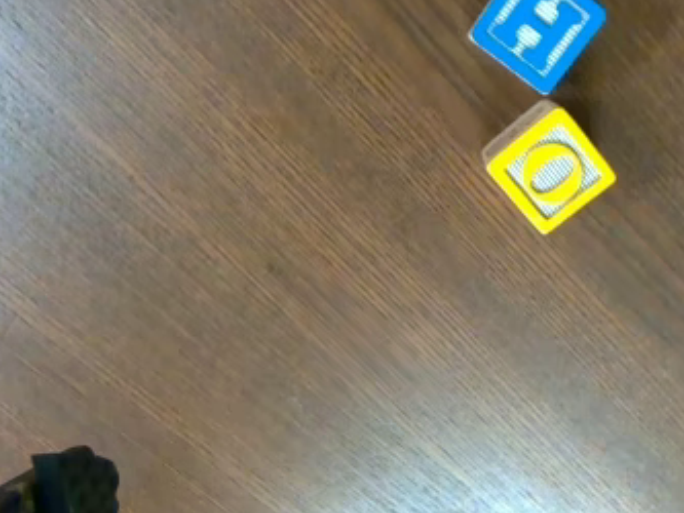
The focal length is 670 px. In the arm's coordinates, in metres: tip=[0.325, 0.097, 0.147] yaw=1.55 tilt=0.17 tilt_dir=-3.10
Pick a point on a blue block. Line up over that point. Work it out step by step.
Blue block: pixel (535, 23)
Spot straight below the gripper: (446, 218)
Error right in the picture ≈ 0.026 m
Error up in the picture ≈ 0.068 m
Picture right, in the arm's axes = (cos(yaw), sin(yaw)) = (cos(1.55), sin(1.55)) = (0.021, 1.000)
Picture up, in the arm's axes = (-sin(yaw), cos(yaw)) = (-1.000, 0.021)
Move = error right × picture right + error up × picture up = 0.026 × (0.021, 1.000) + 0.068 × (-1.000, 0.021) = (-0.067, 0.027) m
Goal = tip + move = (0.325, 0.097) + (-0.067, 0.027) = (0.258, 0.124) m
Distance to move = √((-0.067)² + 0.027²) = 0.072 m
Already lined up (within 0.02 m)? 0.072 ≥ 0.02, so no
